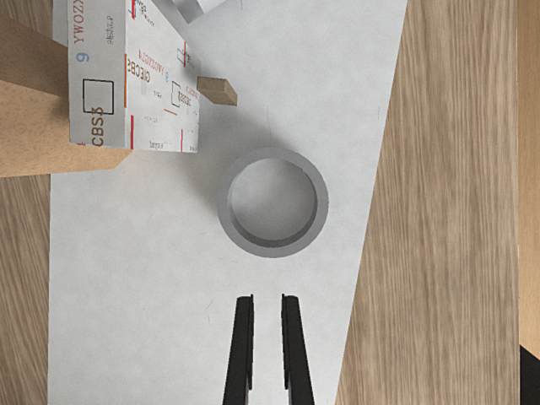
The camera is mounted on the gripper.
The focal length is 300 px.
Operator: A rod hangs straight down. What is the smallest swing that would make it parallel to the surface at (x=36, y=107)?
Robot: Roughly 0°.
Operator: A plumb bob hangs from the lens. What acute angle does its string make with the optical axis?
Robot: Roughly 9°.
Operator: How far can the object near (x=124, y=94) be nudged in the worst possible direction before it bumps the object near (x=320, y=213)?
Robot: Roughly 0.033 m.
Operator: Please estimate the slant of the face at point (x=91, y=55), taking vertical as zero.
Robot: Roughly 90°.
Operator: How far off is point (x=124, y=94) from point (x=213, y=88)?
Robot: Roughly 0.078 m.
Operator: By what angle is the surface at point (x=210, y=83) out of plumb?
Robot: Roughly 90°.
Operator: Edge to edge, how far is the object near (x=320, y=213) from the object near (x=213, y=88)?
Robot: Roughly 0.042 m.
